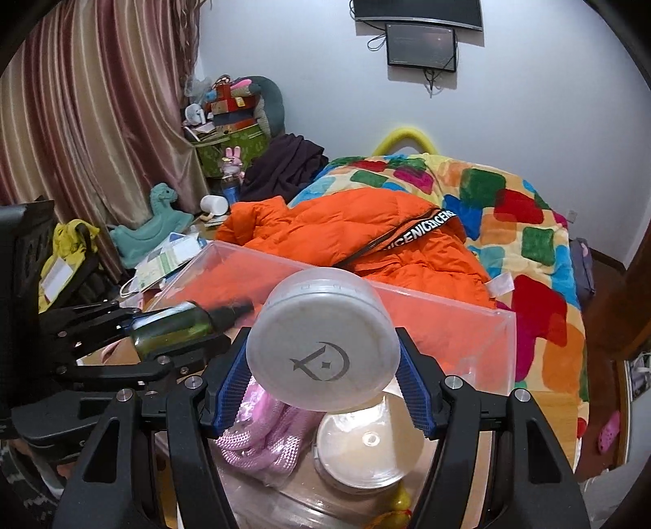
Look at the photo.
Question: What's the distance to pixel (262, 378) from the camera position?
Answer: Approx. 9.9 centimeters

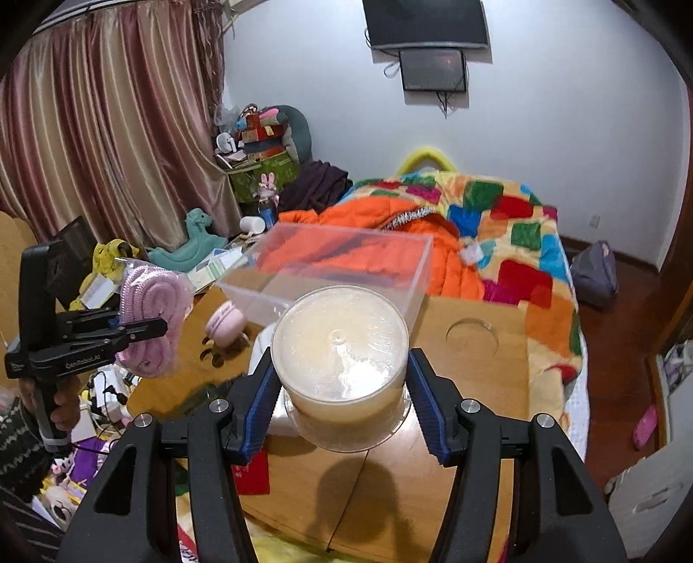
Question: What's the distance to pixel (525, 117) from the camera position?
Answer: Approx. 108.2 centimeters

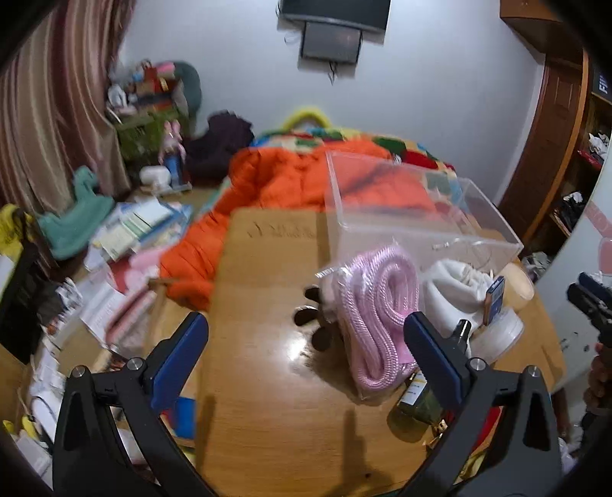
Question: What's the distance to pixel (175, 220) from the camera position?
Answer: Approx. 63.0 centimeters

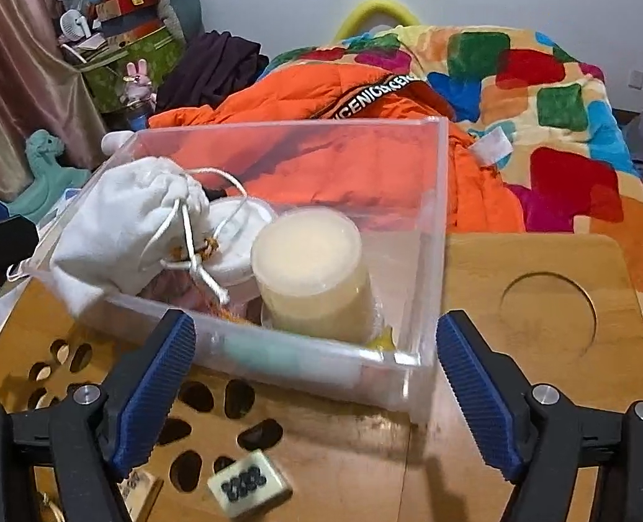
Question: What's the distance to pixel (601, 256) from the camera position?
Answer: Approx. 22.5 centimeters

